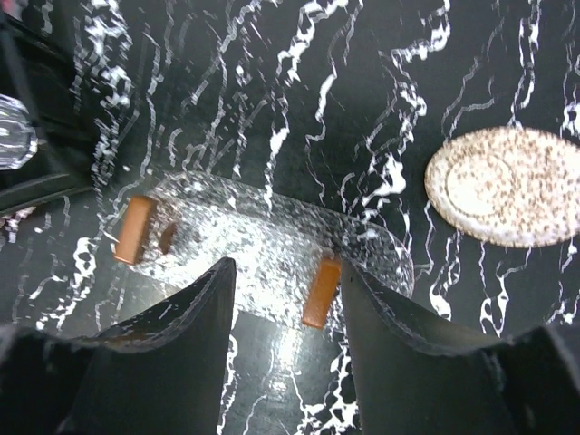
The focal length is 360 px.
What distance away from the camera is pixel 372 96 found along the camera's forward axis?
0.365 m

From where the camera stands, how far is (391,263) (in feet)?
1.208

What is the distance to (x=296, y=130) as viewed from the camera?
372mm

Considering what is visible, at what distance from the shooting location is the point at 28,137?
1.016 feet

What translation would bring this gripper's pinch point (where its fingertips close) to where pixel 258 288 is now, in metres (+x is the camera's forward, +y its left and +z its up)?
(0.226, 0.035, -0.052)

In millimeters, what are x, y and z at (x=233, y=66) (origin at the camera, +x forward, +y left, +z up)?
(374, 64, 164)

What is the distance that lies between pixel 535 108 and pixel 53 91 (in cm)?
48.2

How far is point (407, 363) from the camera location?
6.5 centimetres

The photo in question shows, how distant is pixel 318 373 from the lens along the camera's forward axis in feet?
1.247

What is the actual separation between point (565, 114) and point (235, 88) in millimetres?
337

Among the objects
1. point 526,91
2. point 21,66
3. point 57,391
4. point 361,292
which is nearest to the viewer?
point 57,391

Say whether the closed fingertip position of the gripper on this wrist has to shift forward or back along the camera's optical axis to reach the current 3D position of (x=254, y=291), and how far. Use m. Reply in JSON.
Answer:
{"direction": "forward", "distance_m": 0.227}

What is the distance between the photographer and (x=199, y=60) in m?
0.377

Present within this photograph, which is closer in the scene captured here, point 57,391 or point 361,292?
point 57,391

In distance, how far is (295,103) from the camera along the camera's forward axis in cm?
37.1

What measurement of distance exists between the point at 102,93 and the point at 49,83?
5.1cm

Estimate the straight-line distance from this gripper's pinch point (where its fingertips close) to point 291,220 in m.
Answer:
0.227

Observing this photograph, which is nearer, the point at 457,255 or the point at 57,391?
the point at 57,391

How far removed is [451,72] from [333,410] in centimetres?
37.5

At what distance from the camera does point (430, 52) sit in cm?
35.8

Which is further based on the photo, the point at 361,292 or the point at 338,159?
the point at 338,159

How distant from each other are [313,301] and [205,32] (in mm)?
301

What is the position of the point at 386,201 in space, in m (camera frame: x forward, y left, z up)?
(0.367, -0.096, 0.020)

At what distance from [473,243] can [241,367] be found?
27.9cm

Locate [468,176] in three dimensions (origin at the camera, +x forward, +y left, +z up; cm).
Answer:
(35.5, -17.6, 4.5)

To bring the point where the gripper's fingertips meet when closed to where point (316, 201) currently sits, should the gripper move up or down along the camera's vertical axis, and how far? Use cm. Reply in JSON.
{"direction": "up", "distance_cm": 4.0}

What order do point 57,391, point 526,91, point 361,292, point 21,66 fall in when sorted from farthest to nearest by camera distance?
point 526,91, point 21,66, point 361,292, point 57,391
